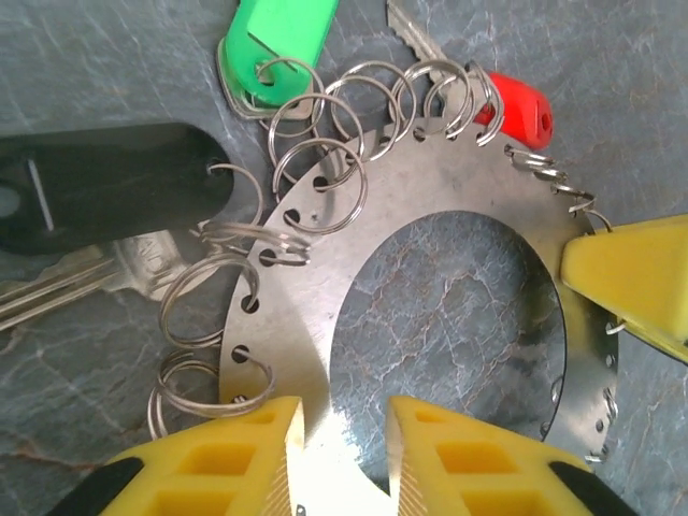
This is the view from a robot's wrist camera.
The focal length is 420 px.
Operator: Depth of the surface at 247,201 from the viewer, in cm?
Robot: Somewhere near 10.1 cm.
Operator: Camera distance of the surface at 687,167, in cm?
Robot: Around 25.0 cm.
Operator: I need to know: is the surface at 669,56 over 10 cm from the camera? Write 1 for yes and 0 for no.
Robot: 1
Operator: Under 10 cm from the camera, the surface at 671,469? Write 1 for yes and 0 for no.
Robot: 0
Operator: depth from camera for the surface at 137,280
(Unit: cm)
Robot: Roughly 8.7 cm from the viewpoint.
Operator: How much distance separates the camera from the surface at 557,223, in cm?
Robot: Maybe 15.1 cm.
